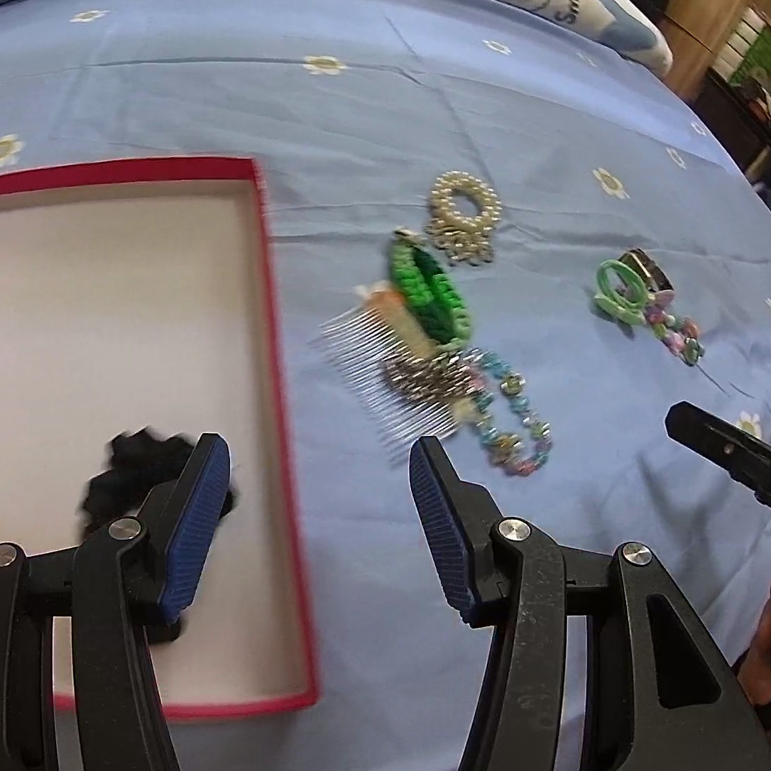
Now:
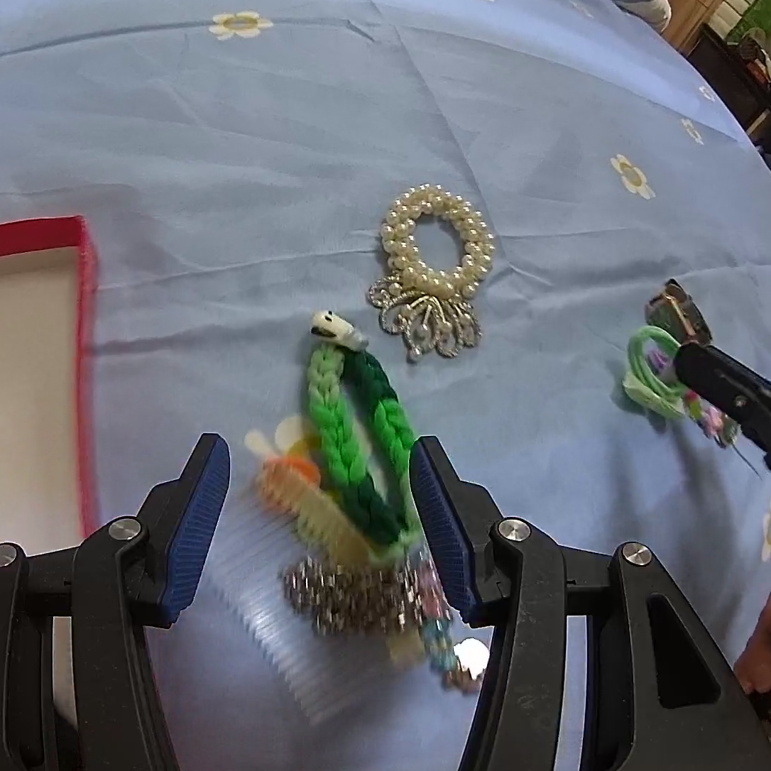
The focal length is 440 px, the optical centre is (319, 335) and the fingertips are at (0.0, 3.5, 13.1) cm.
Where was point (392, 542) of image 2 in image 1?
[449, 342]
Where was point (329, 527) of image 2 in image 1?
[410, 331]
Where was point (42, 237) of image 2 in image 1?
[221, 171]
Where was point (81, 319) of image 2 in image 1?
[261, 218]
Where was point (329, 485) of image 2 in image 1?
[410, 307]
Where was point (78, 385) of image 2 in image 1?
[263, 255]
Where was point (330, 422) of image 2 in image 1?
[408, 276]
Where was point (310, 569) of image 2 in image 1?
[398, 356]
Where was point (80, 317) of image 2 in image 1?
[260, 217]
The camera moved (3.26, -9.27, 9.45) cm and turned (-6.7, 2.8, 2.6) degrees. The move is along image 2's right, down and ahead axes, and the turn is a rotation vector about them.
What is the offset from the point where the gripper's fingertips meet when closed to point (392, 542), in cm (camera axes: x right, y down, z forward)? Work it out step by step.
Match in image 1: (449, 342)
Lens distortion: too large to triangulate
Depth ≈ 13.0 cm
Right of the camera ≈ 2.4 cm
Down from the camera ≈ 6.7 cm
From the fingertips = (right, down, depth) - fingertips = (2.4, 6.7, 13.0) - (0.0, 3.5, 13.1) = (2.4, 3.2, -0.1) cm
Would closing now pinch that exact spot? no
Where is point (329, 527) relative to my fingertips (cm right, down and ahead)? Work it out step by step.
Match in image 1: (410, 331)
Lens distortion: small
Corrected for the turn = (410, 331) rotated by (6.7, -2.8, -2.6) degrees = (387, 276)
Parallax in y = 276 - 527 = -251 px
Pixels from centre = 276 - 335 = -59 px
Depth = (focal length × move down - pixels from centre × move ahead) / parallax = (440 × (-9.27) - (-59) × 9.45) / (-251) = (-4078.8 - (-557.55)) / (-251) = -3521.25 / (-251) = 14.0 cm
Right of the camera ≈ 0.3 cm
Down from the camera ≈ 6.5 cm
From the fingertips = (right, down, depth) - fingertips = (0.3, 6.5, 14.0) - (0.0, 3.5, 13.1) = (0.3, 3.0, 0.9) cm
Would closing now pinch that exact spot? no
